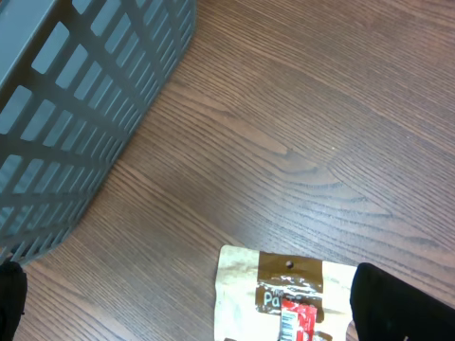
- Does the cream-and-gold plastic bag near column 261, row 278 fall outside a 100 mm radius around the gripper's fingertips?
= yes
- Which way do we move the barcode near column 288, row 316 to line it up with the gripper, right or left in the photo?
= left
